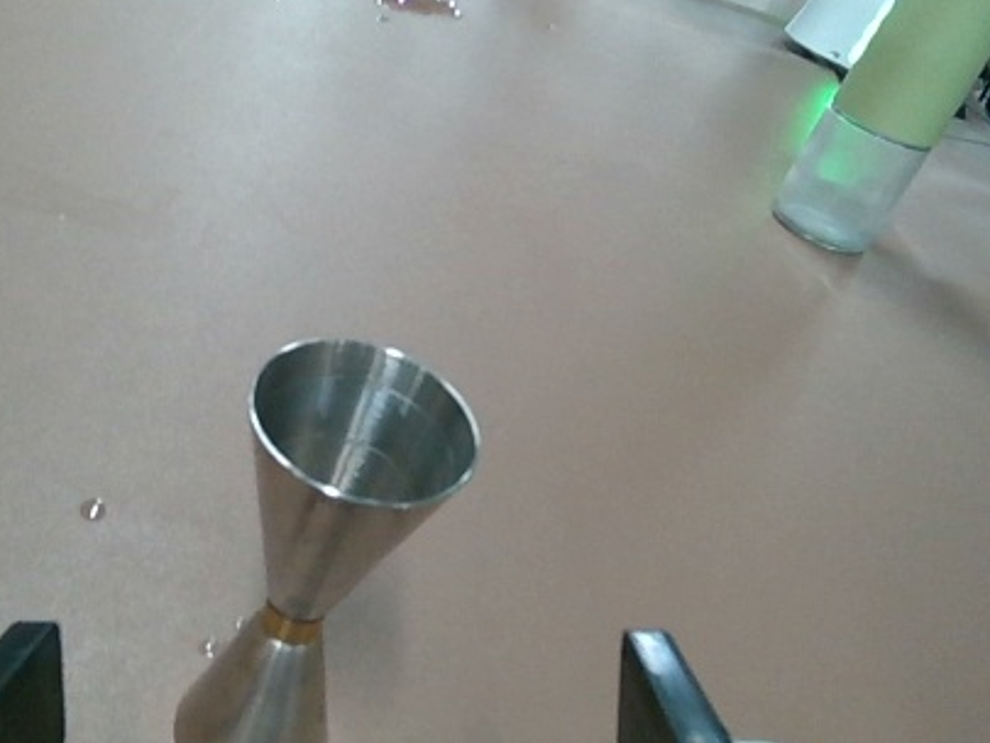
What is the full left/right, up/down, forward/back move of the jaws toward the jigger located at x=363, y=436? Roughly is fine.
right: 0 centimetres / up: 3 centimetres / forward: 5 centimetres
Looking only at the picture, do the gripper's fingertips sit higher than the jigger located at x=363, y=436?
no
